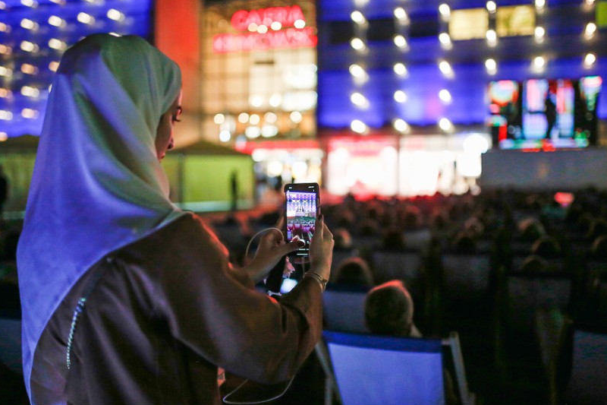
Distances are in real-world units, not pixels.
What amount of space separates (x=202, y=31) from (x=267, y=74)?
6.14m

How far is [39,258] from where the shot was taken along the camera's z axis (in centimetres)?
139

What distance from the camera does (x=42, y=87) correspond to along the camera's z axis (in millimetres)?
43103

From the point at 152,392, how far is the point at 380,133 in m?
34.9

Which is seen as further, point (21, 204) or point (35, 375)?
point (21, 204)

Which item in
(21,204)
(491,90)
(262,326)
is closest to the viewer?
(262,326)

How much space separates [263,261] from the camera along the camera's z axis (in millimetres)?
1745

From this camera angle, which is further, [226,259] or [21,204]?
[21,204]

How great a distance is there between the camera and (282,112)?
40905 mm

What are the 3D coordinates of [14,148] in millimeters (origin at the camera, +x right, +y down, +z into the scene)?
(-9570, -1785, 19010)

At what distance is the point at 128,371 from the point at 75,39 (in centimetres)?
4490

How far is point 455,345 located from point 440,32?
34180mm

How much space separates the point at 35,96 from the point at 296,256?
154ft

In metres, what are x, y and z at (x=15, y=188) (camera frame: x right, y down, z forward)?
(-11.13, -0.53, 22.17)

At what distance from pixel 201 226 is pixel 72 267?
1.01 ft

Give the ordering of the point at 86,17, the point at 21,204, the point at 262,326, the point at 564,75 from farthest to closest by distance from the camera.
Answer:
the point at 86,17 → the point at 564,75 → the point at 21,204 → the point at 262,326

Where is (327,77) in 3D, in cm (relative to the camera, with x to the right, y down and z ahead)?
(154, -802, 3689)

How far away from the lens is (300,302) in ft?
4.79

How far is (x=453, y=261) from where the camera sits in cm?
680

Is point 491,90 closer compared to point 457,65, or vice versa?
point 491,90

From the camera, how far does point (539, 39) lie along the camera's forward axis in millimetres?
32460

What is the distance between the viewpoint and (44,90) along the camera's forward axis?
43164 mm

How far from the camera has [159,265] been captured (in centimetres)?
125
